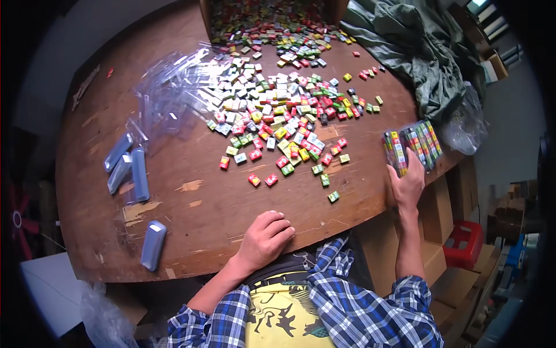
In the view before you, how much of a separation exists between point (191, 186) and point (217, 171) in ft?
0.237

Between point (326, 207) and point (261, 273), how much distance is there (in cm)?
21.2

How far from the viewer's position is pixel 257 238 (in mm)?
325

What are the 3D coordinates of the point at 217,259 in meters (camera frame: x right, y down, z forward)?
(-0.145, 0.196, 0.373)

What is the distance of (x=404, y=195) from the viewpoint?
33.5cm

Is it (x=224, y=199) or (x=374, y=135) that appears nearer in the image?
(x=224, y=199)

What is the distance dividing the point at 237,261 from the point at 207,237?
0.098m

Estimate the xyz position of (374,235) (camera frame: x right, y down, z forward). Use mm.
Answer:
(334, 209, 542)

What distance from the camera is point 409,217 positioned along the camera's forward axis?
0.322m

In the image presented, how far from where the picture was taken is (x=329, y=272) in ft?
1.137

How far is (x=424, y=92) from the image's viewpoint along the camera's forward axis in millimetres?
382

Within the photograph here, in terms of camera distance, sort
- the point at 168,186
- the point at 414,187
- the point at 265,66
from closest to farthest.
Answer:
the point at 414,187 → the point at 168,186 → the point at 265,66

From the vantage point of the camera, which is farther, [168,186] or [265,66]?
[265,66]

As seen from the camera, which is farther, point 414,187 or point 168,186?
point 168,186

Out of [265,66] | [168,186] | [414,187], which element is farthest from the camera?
[265,66]

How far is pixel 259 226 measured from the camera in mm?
345

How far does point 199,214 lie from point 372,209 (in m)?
0.430

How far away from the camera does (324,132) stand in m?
0.425

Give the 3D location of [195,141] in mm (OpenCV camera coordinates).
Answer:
(-206, -87, 398)

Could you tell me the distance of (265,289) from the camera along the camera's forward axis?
0.293 meters

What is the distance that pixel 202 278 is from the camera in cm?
45.8

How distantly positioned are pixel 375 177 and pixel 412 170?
0.113m

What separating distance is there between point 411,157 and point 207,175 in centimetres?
48.5
